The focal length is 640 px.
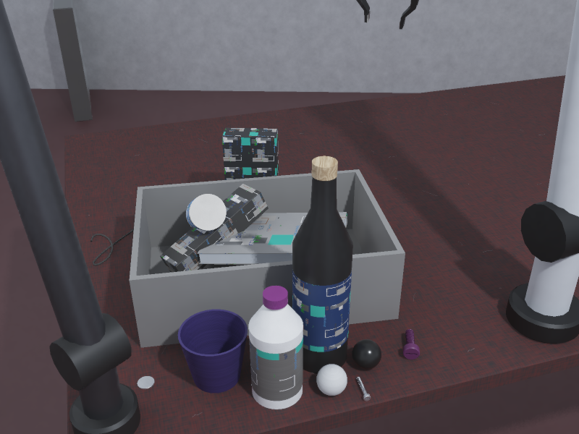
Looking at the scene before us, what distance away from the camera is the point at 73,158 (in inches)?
56.27

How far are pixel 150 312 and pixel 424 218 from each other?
1.855ft

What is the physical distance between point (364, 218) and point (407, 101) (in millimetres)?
736

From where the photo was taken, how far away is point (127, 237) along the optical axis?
1151mm

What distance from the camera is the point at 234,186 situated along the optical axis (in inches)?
42.60

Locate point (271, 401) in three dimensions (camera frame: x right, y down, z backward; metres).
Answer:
(-0.023, 0.232, -0.803)

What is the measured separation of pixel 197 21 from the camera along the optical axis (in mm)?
3976

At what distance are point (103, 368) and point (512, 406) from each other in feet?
5.05

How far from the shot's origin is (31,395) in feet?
6.43

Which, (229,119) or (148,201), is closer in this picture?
(148,201)

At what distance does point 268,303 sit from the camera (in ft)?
2.45

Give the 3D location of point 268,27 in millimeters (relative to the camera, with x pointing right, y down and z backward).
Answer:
(-129, -1185, -3974)

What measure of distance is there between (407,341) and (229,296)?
0.26 metres

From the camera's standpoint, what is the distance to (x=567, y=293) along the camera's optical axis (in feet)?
2.91

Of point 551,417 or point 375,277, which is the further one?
point 551,417

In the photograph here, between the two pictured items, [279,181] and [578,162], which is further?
[279,181]

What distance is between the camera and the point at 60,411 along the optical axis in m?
1.91
